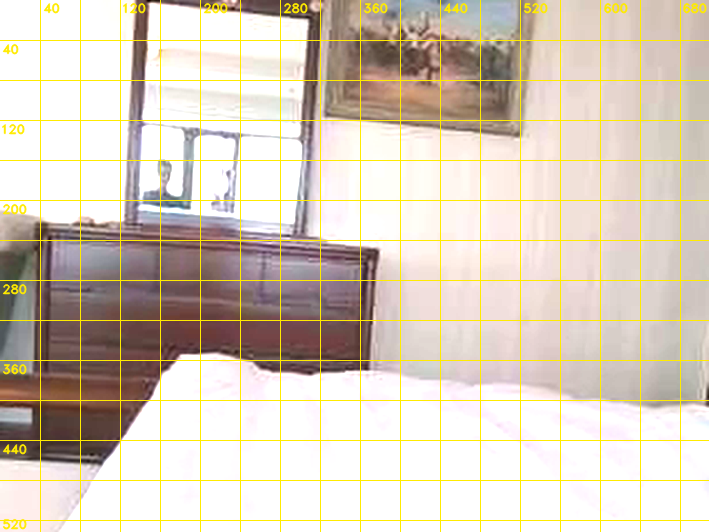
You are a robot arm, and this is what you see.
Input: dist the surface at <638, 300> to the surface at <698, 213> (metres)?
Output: 0.45 metres.
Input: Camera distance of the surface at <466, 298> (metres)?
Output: 3.72 metres.
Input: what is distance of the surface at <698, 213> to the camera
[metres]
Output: 3.81 metres.
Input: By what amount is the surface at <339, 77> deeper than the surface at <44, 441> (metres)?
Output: 0.61 metres.
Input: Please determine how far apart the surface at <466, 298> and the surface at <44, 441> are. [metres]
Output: 1.72 metres.
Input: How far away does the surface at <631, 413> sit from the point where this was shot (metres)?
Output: 1.61 metres.
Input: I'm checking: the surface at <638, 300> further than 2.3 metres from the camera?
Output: Yes.
